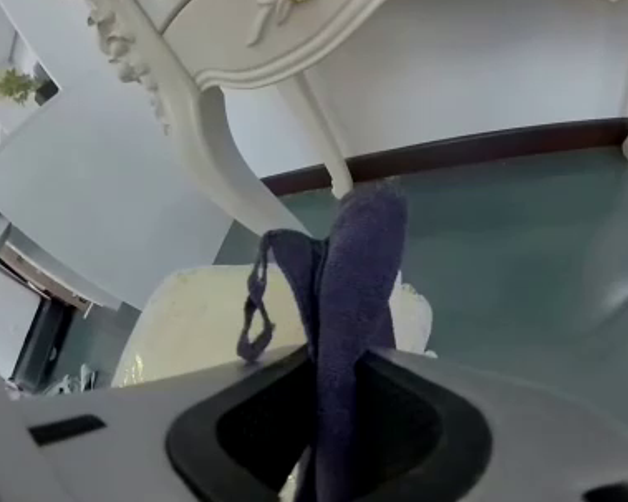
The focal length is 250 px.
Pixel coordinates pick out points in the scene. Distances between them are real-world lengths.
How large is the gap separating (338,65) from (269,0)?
50.9 cm

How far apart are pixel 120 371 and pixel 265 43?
32.1 cm

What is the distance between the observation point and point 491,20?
0.335 meters

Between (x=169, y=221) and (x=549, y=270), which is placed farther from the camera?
(x=169, y=221)

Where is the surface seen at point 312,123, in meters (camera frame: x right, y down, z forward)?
(-0.007, -0.322, 0.579)

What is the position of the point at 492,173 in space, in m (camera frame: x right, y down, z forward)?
(0.531, -0.221, 0.609)

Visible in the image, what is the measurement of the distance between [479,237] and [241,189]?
1.831 ft

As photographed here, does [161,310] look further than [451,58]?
No

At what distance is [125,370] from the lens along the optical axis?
19.8 cm

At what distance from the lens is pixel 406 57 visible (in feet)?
1.549

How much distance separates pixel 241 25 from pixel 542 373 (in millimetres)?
678

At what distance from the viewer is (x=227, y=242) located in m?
0.986

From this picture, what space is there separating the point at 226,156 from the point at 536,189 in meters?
0.755

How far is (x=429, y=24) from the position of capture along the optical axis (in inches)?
15.45

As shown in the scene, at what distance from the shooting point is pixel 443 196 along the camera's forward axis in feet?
2.142

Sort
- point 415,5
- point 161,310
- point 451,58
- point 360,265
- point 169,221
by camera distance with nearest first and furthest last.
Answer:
1. point 360,265
2. point 161,310
3. point 415,5
4. point 451,58
5. point 169,221

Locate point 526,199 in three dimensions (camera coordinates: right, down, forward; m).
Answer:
(0.566, -0.124, 0.525)

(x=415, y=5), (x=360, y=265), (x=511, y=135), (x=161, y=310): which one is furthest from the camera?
(x=511, y=135)

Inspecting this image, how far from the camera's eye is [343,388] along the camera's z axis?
0.090 m

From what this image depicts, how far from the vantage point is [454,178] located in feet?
2.175

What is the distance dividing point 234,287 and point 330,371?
0.122 meters

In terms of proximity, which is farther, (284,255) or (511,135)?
(511,135)

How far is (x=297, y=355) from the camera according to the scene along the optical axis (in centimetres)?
9.6
